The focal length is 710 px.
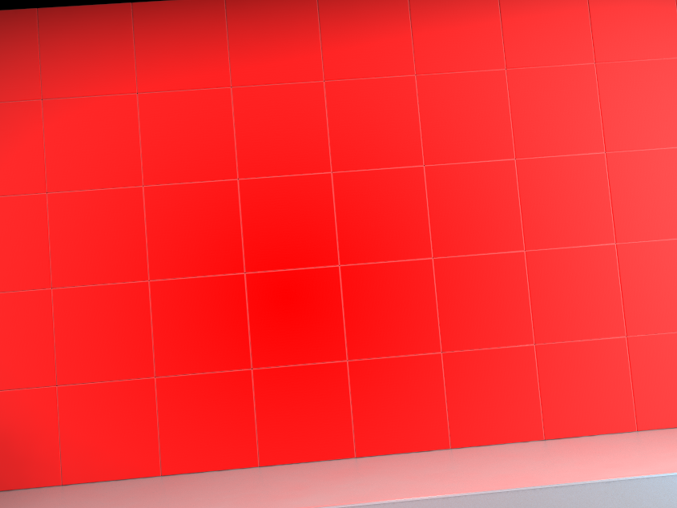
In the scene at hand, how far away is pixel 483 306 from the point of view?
3802mm

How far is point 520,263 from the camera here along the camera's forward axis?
383cm

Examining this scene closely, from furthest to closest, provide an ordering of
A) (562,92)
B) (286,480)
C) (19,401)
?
1. (562,92)
2. (19,401)
3. (286,480)

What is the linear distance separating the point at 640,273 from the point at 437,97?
1.45m

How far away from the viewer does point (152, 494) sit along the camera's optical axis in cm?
328

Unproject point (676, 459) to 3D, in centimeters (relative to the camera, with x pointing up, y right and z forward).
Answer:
(-91, 150, 321)

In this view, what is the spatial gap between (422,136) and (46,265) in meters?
2.10

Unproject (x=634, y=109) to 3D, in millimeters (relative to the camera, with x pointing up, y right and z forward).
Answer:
(795, 1622, 3929)

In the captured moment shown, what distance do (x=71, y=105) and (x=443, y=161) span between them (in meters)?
2.00

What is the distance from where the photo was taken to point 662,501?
300cm

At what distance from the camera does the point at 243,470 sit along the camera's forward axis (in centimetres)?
362

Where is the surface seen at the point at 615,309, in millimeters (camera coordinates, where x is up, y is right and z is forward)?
(-297, 1484, 3854)

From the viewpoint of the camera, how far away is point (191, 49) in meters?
3.77

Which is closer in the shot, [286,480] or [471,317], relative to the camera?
[286,480]

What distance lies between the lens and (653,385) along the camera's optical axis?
3.84 metres

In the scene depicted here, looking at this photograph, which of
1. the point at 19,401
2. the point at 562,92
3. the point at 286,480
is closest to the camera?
the point at 286,480

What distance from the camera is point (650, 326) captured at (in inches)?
152

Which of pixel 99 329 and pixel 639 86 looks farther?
pixel 639 86

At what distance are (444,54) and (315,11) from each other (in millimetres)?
741

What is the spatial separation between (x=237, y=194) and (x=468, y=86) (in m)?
1.38

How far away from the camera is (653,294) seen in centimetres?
387

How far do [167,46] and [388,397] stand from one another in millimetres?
2202

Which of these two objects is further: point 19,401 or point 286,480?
point 19,401
